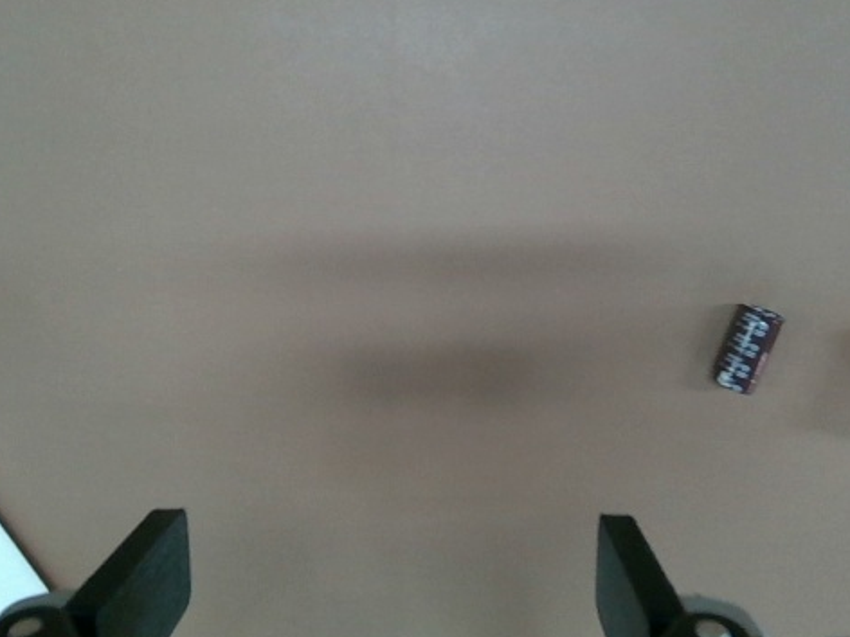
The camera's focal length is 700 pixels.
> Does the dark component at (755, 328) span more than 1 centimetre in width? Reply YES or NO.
YES.
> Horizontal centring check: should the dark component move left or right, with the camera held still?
left
